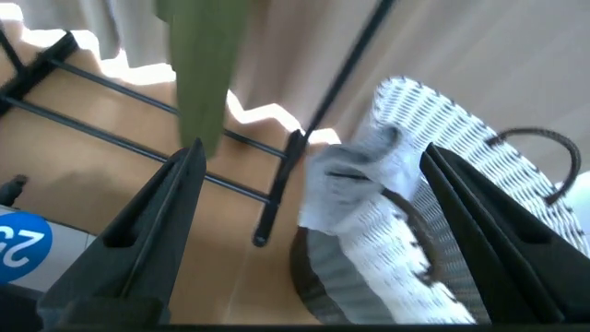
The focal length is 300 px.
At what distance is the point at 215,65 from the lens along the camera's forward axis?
39.5cm

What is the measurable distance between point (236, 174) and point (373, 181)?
54.3cm

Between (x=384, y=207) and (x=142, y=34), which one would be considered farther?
(x=142, y=34)

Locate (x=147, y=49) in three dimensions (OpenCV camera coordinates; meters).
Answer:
(-0.427, -0.344, 0.853)

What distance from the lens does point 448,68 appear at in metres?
0.696

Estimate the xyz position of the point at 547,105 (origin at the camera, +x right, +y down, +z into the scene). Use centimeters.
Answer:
(62.1, -15.5, 72.7)

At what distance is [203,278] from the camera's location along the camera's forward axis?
715 mm

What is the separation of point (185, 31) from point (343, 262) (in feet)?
1.416

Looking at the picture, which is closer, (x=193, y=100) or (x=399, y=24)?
(x=193, y=100)

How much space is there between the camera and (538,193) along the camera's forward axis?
21.07 inches

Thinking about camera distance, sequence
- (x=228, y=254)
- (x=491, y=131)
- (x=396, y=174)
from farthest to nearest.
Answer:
1. (x=228, y=254)
2. (x=491, y=131)
3. (x=396, y=174)

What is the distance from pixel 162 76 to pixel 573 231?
101.3cm

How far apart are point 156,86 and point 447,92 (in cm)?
79.8

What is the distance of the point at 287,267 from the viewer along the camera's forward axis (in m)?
0.789

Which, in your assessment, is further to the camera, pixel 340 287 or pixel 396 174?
pixel 340 287

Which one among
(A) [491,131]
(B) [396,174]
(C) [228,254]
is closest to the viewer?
(B) [396,174]

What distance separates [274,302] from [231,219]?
237mm

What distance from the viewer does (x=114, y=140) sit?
761 millimetres

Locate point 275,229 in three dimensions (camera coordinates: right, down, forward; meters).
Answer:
(-0.054, 0.167, 0.820)

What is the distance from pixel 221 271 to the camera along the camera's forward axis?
73.4cm

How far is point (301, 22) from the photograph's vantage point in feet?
2.223

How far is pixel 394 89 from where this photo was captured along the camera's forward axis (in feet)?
1.962

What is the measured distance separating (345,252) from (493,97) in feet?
1.871
